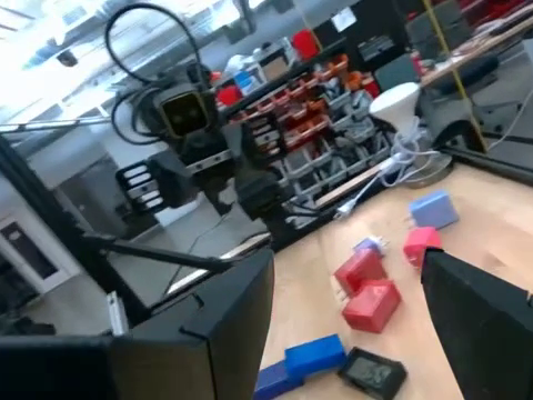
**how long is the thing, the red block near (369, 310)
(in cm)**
6.6

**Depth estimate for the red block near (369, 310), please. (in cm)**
38.7

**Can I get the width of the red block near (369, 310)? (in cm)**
4.4

